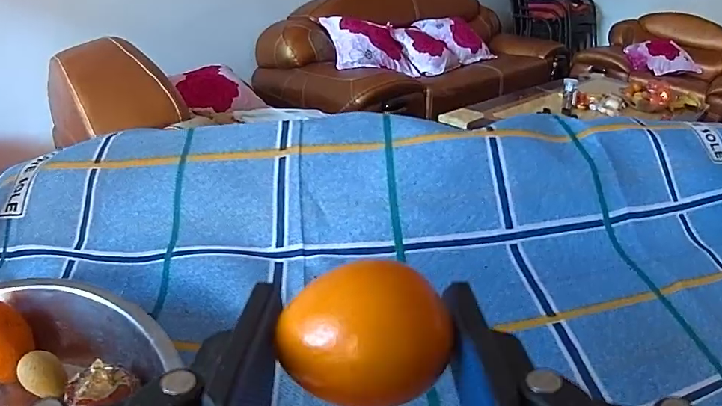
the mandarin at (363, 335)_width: 4 centimetres.
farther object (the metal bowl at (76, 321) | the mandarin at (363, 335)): The metal bowl.
